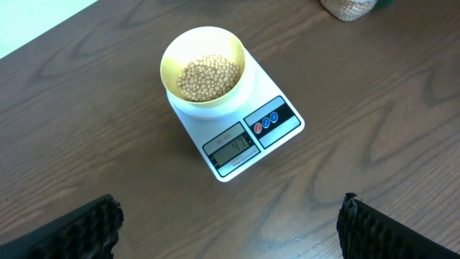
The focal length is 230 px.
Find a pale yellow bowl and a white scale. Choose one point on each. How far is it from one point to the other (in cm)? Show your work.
Pale yellow bowl: pixel (206, 40), depth ≈ 34.4 cm
White scale: pixel (237, 130), depth ≈ 34.4 cm
Gap in the image plane ≈ 14.0 cm
Depth gap = 34.4 - 34.4 = 0.0 cm
Straight-line distance = sqrt(gap in the image plane^2 + depth gap^2) = sqrt(14.0^2 + 0.0^2) = 14.0 cm
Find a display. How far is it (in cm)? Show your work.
Position in the image: (238, 144)
Opposite edges: (215, 160), (246, 140)
Size in pixels = sqrt((246 - 215)^2 + (160 - 140)^2) = 37 px
Real size ≈ 5.3 cm
Distance from the camera = focal length * real size / size in pixels = 230 * 5.3 / 37 = 32.9 cm
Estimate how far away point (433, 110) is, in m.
0.339
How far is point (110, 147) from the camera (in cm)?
38.2
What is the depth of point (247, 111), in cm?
35.0
